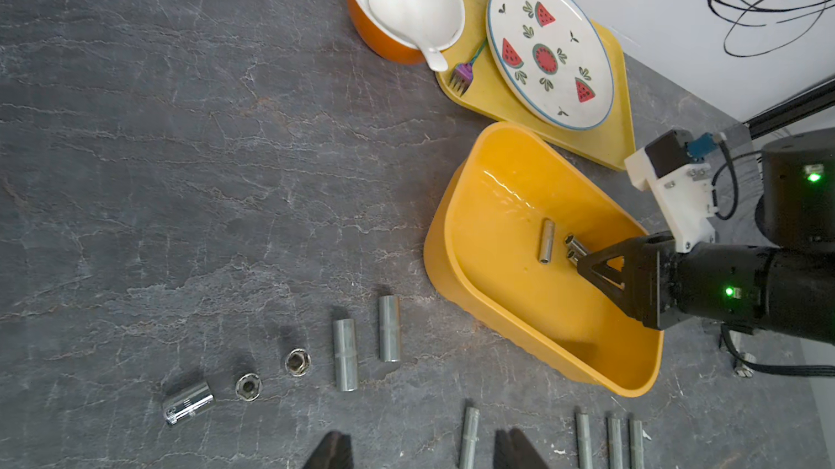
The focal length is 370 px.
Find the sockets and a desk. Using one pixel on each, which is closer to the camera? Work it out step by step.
Sockets: at (546, 240), depth ~ 39.0 cm
Desk: at (125, 158), depth ~ 25.1 cm
Comparison: 25.1 < 39.0
Closer: desk
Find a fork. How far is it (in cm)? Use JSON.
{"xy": [463, 75], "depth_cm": 40.0}
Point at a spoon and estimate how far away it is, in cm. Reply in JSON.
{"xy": [393, 12], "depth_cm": 37.2}
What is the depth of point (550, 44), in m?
0.482
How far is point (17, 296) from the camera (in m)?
0.210
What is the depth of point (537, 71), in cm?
45.7
